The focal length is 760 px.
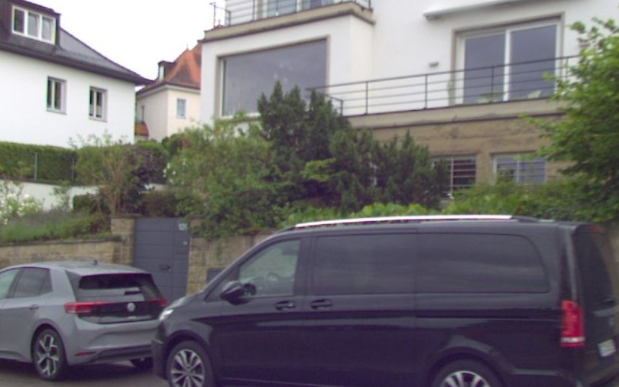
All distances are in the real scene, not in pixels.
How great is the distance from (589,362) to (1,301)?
8021mm

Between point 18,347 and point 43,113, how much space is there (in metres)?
28.1

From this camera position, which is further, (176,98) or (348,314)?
(176,98)

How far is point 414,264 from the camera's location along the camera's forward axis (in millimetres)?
6711

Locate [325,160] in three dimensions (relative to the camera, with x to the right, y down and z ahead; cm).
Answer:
(30, -57, 1406)

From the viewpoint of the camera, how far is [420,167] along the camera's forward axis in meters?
13.2

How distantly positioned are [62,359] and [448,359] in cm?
523

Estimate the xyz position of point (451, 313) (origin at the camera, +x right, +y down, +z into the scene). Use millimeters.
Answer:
(1209, 996, 6505)

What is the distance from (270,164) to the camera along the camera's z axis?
15138mm

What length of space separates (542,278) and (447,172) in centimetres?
874

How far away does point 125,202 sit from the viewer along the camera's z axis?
19104 millimetres

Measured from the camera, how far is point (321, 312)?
7.15m

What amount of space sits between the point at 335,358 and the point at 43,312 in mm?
4778

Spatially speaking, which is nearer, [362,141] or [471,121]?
[362,141]

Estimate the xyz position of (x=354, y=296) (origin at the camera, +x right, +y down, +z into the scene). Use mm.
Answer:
(414, 918, 6951)

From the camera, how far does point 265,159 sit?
1461cm

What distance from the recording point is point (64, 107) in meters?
37.4

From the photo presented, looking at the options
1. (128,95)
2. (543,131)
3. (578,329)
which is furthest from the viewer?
(128,95)

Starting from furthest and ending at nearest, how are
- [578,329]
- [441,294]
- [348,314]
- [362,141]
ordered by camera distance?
[362,141]
[348,314]
[441,294]
[578,329]

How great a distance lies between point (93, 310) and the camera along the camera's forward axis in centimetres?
964

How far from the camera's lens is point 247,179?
44.5ft

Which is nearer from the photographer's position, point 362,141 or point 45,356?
point 45,356

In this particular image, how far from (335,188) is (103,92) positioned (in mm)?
28164
